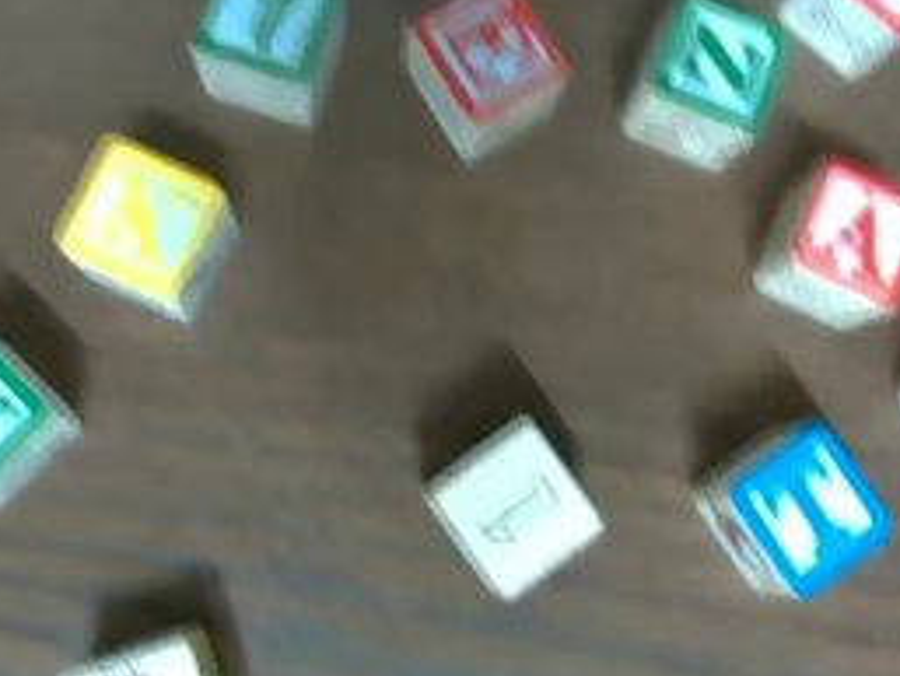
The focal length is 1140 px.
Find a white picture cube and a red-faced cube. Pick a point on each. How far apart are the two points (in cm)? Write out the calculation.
White picture cube: at (509, 502), depth ≈ 26.5 cm
Red-faced cube: at (845, 243), depth ≈ 28.1 cm
Difference in the image plane ≈ 10.5 cm
Depth difference = 28.1 - 26.5 = 1.6 cm
Total distance = √(difference in the image plane² + depth difference²) = √(10.5² + 1.6²) = 10.6 cm
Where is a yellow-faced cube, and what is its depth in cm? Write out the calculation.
Position in the image: (145, 236)
Opposite edges: (119, 287), (180, 165)
Span in the image = √((180 - 119)² + (287 - 165)²) = 136 px
Actual span ≈ 3.2 cm
Depth = focal length × actual span / span in the image = 1140 × 3.2 / 136 = 26.8 cm
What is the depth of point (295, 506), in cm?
29.2
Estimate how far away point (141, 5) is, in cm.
30.7
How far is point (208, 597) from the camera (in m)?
0.29
